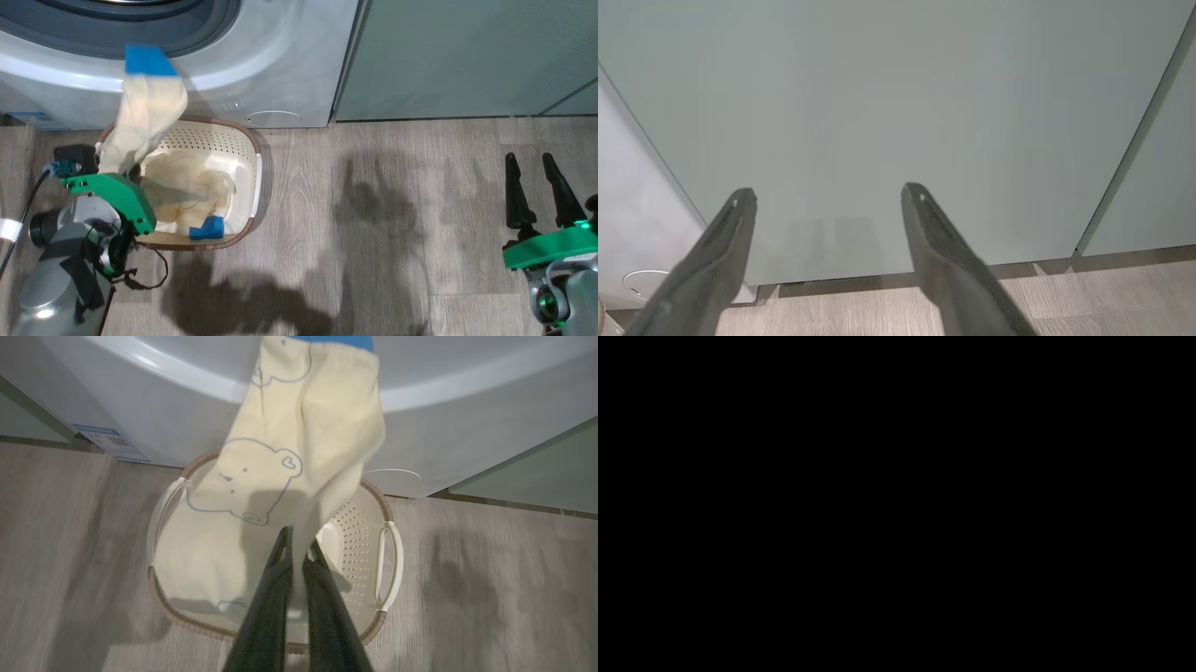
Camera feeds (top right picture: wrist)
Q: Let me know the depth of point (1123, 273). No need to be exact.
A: The depth is 58 centimeters.
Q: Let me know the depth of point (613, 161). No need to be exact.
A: The depth is 27 centimeters.
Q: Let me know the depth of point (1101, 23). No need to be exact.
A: The depth is 26 centimeters.
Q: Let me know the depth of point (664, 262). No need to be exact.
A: The depth is 39 centimeters.
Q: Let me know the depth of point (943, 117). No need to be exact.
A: The depth is 30 centimeters.
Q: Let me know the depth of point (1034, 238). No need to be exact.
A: The depth is 45 centimeters.
